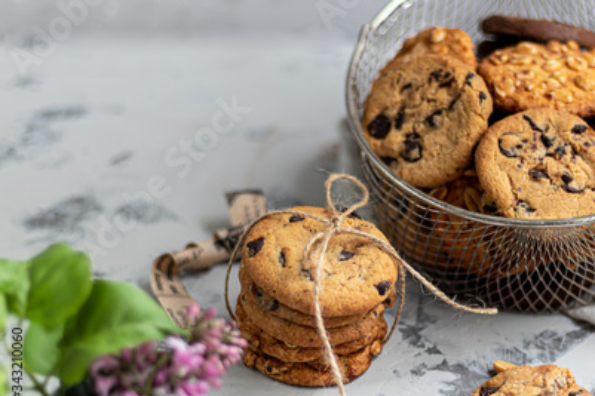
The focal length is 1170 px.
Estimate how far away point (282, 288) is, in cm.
48.8
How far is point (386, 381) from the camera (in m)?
0.526
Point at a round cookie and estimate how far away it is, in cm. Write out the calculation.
Position in the image: (340, 264)
Opposite edges: (244, 248), (395, 282)
Span in the image = √((395 - 244)² + (282 - 248)²) = 155 px
Physical span ≈ 6.6 cm
Depth = focal length · physical span / span in the image = 1170 · 6.6 / 155 = 49.8 cm
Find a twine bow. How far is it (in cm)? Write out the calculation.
Position in the image: (316, 263)
Opposite edges: (269, 212), (494, 313)
Span in the image = √((494 - 269)² + (313 - 212)²) = 247 px
Physical span ≈ 10.5 cm
Depth = focal length · physical span / span in the image = 1170 · 10.5 / 247 = 49.7 cm
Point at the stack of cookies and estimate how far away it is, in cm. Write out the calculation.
Position in the image: (294, 298)
Opposite edges: (312, 384), (313, 208)
Span in the image = √((313 - 312)² + (384 - 208)²) = 176 px
Physical span ≈ 7.6 cm
Depth = focal length · physical span / span in the image = 1170 · 7.6 / 176 = 50.5 cm
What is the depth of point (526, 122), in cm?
53.5
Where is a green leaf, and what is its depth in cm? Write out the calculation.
Position in the image: (110, 327)
Opposite edges: (60, 358), (153, 300)
Span in the image = √((153 - 60)² + (358 - 300)²) = 110 px
Physical span ≈ 3.6 cm
Depth = focal length · physical span / span in the image = 1170 · 3.6 / 110 = 38.3 cm
